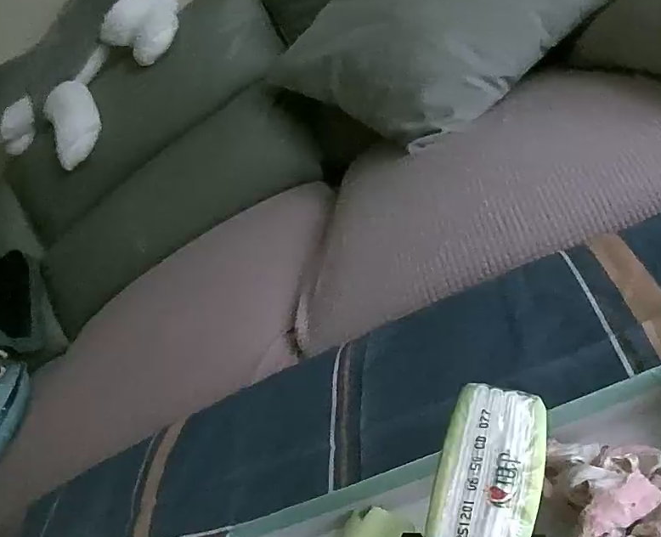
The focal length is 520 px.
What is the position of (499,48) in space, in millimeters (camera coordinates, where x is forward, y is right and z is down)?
(655, 207, -317)

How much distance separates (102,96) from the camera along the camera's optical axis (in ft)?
3.424

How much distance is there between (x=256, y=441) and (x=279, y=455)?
3.4 centimetres

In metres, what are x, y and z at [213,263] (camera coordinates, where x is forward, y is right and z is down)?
(0.822, -0.186, -0.014)

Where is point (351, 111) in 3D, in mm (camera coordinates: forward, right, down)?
(790, 21, -244)

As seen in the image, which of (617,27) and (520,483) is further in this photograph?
(617,27)

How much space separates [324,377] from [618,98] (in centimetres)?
44.7

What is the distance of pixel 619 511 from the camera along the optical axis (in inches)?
6.32

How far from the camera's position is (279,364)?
529mm

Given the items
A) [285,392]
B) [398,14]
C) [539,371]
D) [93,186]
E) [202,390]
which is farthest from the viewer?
[93,186]

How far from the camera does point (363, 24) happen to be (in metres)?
0.740

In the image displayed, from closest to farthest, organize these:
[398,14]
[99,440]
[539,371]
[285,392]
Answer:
[539,371]
[285,392]
[99,440]
[398,14]

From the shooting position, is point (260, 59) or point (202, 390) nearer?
point (202, 390)

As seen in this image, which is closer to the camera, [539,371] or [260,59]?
[539,371]

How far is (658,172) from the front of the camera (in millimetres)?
392

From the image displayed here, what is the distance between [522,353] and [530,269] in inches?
3.59

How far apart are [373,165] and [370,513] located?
1.852 ft

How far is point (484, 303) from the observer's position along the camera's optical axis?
0.367 meters

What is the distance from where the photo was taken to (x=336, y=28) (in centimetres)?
77.8

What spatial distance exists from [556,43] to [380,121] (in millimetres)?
282

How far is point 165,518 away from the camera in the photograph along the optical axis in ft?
1.248

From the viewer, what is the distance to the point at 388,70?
0.700 metres

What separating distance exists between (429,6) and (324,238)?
14.63 inches
